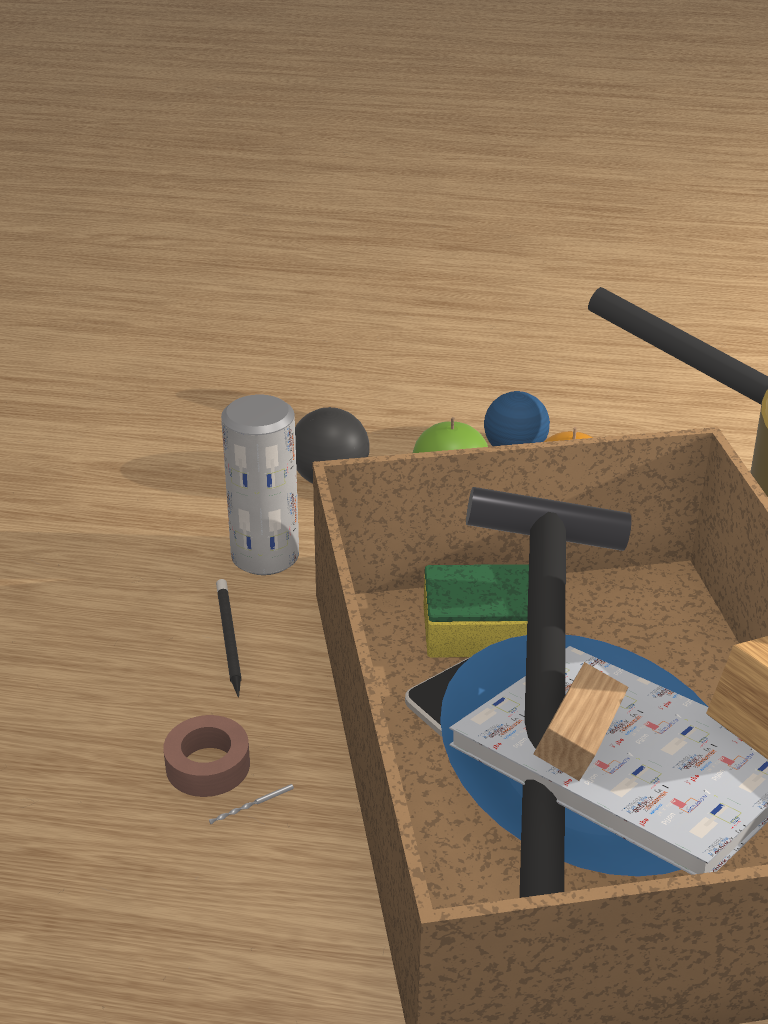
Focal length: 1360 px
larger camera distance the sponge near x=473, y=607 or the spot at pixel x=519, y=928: The sponge near x=473, y=607
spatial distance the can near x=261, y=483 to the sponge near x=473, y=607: 18.0 centimetres
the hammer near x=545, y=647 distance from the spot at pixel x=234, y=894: 23.9 centimetres
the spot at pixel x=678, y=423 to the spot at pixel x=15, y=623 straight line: 60.9 centimetres
